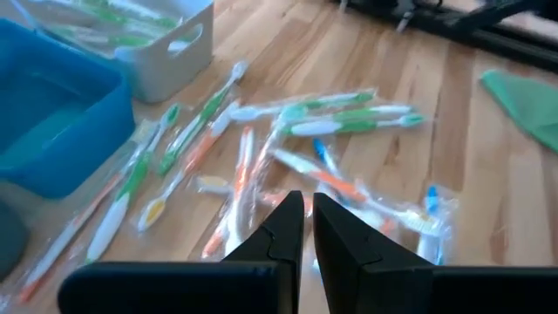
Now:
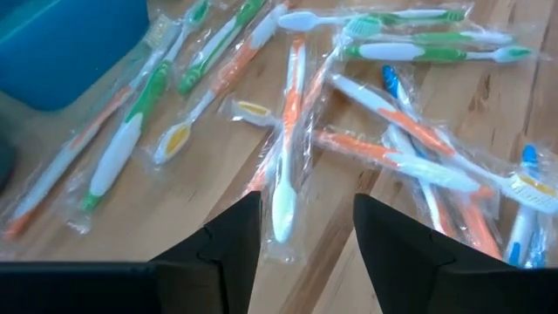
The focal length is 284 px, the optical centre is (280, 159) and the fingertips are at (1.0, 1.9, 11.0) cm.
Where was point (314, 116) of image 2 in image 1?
[258, 182]
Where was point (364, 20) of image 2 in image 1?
[293, 108]
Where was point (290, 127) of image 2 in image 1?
[240, 193]
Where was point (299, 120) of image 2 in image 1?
[246, 187]
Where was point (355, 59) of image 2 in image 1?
[291, 136]
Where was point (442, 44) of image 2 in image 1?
[357, 118]
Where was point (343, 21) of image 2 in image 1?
[279, 110]
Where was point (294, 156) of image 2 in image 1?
[242, 215]
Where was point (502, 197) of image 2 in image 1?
[401, 229]
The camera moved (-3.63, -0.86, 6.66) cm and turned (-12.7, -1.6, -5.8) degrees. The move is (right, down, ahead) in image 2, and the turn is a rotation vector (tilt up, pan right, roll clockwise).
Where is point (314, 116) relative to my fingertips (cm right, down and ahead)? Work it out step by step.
Match in image 1: (258, 182)
Lens distortion: small
Corrected for the turn = (258, 182) rotated by (12.7, 1.6, 5.8) degrees = (267, 117)
Parallax in x = 267 - 314 = -47 px
Pixels from centre = 267 - 280 = -13 px
Depth = (focal length * move right - pixels from centre * move ahead) / parallax = (284 * (-3.63) - (-13) * 6.66) / (-47) = (-1030.92 - (-86.58)) / (-47) = -944.34 / (-47) = 20.1 cm
Right of the camera = (x - centre x) * depth / focal length = (314 - 280) * 20.1 / 284 = 2.4 cm
Down from the camera = (y - centre y) * depth / focal length = (116 - 159) * 20.1 / 284 = -3.0 cm
From the fingertips = (right, down, depth) - fingertips = (2.4, -3.0, 20.1) - (1.0, 1.9, 11.0) = (1.4, -4.9, 9.1) cm
Would closing now pinch that exact spot? no
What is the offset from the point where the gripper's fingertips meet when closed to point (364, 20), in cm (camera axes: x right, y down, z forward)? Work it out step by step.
Match in image 1: (293, 108)
Lens distortion: small
Corrected for the turn = (293, 108) rotated by (12.7, 1.6, 5.8) degrees = (311, 41)
Parallax in x = 311 - 364 = -53 px
Pixels from centre = 311 - 280 = 31 px
Depth = (focal length * move right - pixels from centre * move ahead) / parallax = (284 * (-3.63) - 31 * 6.66) / (-53) = (-1030.92 - 206.46) / (-53) = -1237.38 / (-53) = 23.3 cm
Right of the camera ≈ 7.0 cm
Down from the camera ≈ -11.6 cm
From the fingertips = (right, down, depth) - fingertips = (7.0, -11.6, 23.3) - (1.0, 1.9, 11.0) = (6.0, -13.5, 12.3) cm
Would closing now pinch that exact spot? no
